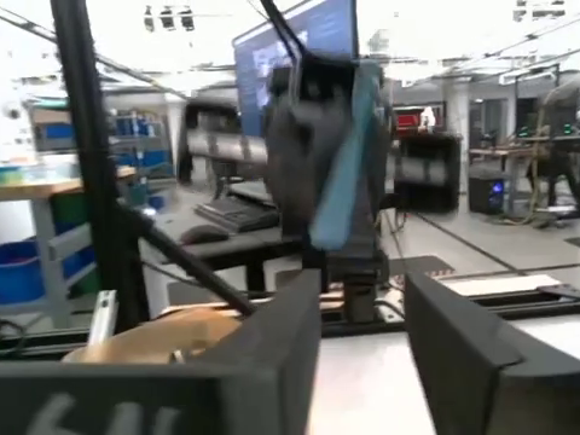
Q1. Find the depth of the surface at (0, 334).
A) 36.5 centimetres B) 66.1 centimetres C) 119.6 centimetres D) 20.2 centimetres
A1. B

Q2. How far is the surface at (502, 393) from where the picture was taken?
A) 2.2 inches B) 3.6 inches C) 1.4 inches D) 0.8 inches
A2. A

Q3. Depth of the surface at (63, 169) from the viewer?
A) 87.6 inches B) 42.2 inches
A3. A

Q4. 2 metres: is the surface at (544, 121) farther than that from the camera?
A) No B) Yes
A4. B

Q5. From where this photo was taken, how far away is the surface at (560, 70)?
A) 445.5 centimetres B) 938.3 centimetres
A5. A

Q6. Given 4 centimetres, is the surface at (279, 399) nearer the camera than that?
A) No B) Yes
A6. A

